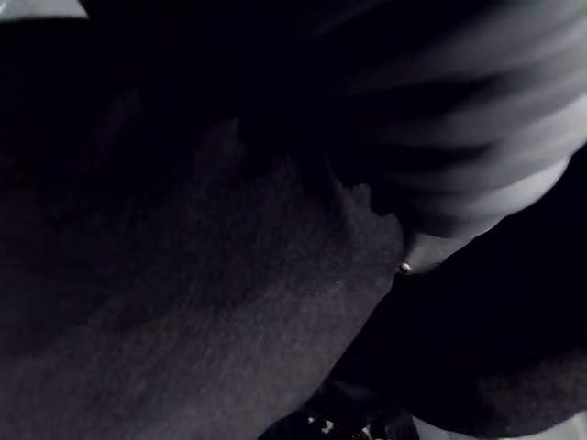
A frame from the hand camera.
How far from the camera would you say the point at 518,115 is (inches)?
Somewhere near 3.0 in.
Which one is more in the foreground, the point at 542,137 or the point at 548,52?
It's the point at 548,52.
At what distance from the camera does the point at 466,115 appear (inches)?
2.9 in or so.
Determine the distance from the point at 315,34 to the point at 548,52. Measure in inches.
~2.0 in
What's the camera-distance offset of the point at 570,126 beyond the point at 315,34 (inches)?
1.2 in, approximately.
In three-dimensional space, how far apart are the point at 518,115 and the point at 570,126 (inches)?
About 1.2 in.
